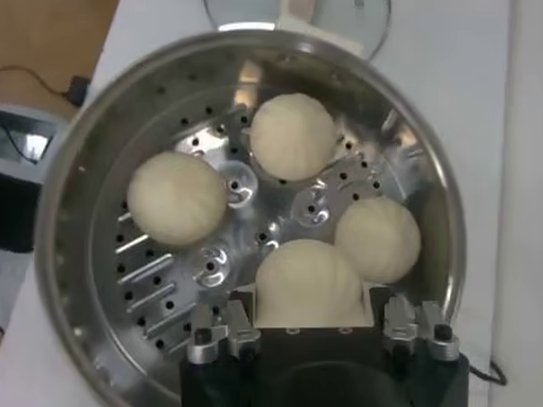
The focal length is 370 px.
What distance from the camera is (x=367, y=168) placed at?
0.33 meters

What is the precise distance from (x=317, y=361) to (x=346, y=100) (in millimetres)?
236

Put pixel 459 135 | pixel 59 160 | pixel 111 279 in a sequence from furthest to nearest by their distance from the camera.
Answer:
pixel 459 135 > pixel 111 279 > pixel 59 160

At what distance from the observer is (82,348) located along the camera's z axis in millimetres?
231

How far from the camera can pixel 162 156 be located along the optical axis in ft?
0.95

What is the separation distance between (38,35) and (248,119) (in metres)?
1.31

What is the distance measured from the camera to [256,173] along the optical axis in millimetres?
331

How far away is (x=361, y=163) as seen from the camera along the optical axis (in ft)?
1.10

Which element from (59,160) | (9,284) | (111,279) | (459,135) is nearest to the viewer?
(59,160)

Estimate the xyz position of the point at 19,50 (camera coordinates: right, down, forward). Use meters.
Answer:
(-0.836, -0.509, 1.263)

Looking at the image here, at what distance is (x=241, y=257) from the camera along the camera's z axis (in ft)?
1.03

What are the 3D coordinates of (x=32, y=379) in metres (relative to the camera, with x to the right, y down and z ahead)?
(-0.263, 0.195, 0.412)

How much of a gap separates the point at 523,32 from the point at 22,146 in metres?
1.17

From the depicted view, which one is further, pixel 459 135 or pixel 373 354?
pixel 459 135

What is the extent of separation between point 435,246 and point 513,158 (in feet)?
1.17

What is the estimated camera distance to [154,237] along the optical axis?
28.9cm

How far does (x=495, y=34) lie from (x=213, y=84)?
523mm

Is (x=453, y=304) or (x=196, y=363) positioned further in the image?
(x=453, y=304)

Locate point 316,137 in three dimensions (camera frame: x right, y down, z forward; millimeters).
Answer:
(37, -52, 291)

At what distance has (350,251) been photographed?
0.31 meters

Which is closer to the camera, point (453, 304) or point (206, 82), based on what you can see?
point (453, 304)

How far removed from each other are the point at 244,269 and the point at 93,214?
132mm

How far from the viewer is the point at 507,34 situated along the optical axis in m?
0.58
